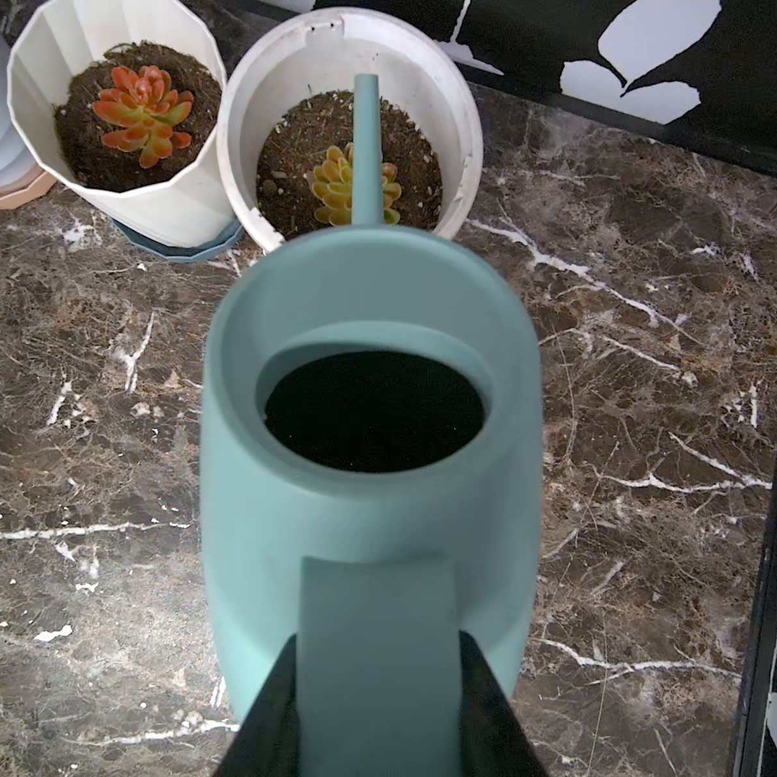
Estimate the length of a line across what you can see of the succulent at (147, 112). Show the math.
Physical size: about 5.9 cm
Edges: (124, 151), (170, 76)
Size in the image = sqrt((170 - 124)^2 + (151 - 76)^2) = 88 px
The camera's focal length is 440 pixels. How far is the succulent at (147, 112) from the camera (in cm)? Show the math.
Distance = focal length * physical size / size in the image = 440 * 5.9 / 88 = 29.5 cm
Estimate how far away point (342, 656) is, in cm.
6.9
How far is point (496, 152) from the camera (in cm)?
43.4
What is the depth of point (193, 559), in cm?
38.8
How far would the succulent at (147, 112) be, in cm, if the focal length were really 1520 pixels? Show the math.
Distance = focal length * physical size / size in the image = 1520 * 5.9 / 88 = 101.9 cm
